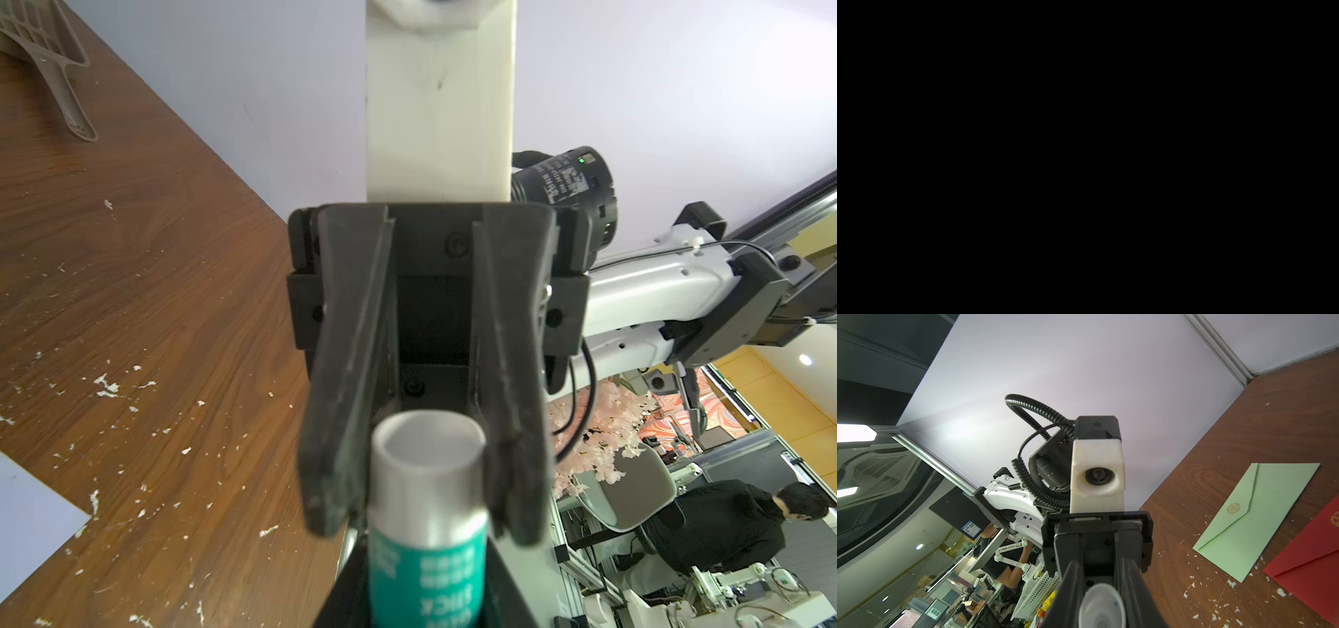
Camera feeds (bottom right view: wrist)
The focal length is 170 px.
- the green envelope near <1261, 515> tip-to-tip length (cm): 25
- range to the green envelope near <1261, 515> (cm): 34
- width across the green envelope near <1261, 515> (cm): 13
